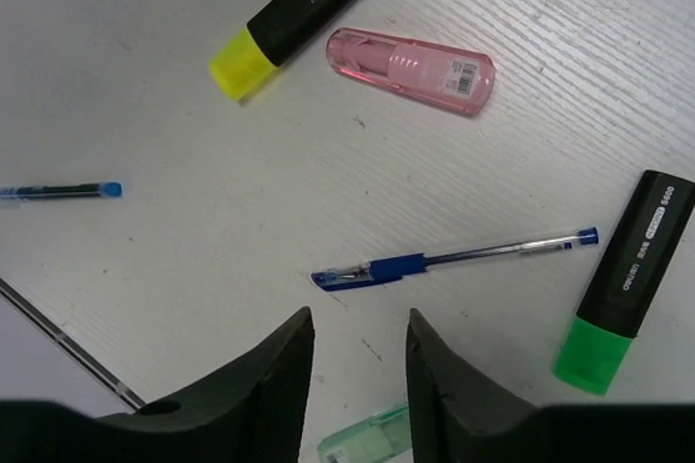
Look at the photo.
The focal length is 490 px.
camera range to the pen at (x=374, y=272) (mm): 261
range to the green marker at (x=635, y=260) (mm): 214
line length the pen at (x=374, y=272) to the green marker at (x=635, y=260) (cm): 12.5
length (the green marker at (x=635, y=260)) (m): 0.103
